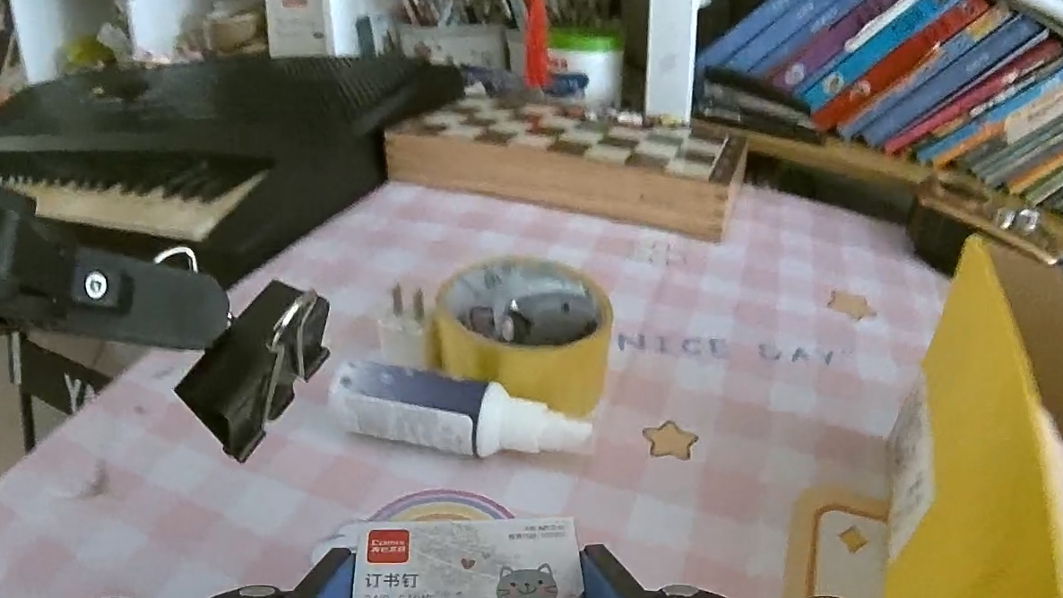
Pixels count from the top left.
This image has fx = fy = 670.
Input: If the arm slides the black binder clip to the left in the image, does that move it away from or toward the white bottle at (457, 412)?
Output: Away from
Input: Would nudging the black binder clip leftward in the camera's view give it more room from the white bottle at (457, 412)?
Output: Yes
Input: To move the black keyboard at (180, 158) to the centre of the picture, should it be slid left or right?
Output: Right
Input: Under the convention that brightness falls off with distance from the lens in a depth image, which object shows up more dimly, the yellow tape roll or the black binder clip?
Output: The yellow tape roll
